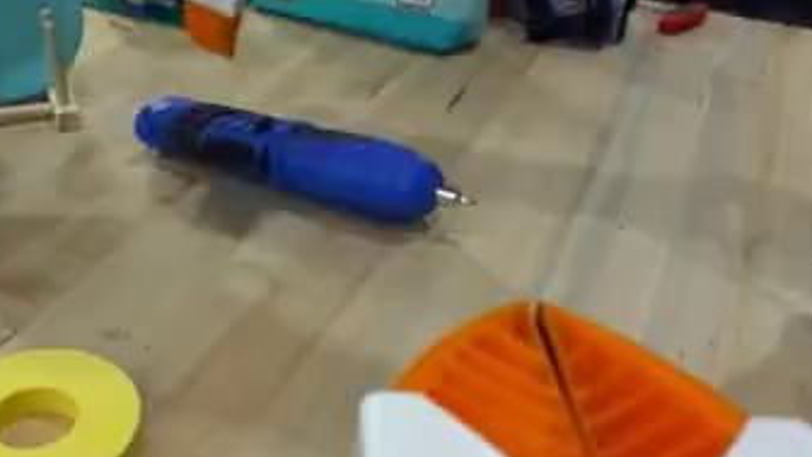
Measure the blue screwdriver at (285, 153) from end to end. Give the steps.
True size ≈ 22.2 cm
Edge pixels: (139, 114), (470, 204)
Apparent size = √((470 − 139)² + (204 − 114)²) = 343 px
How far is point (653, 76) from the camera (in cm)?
73.6
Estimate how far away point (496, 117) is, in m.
0.659
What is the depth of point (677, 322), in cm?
46.7
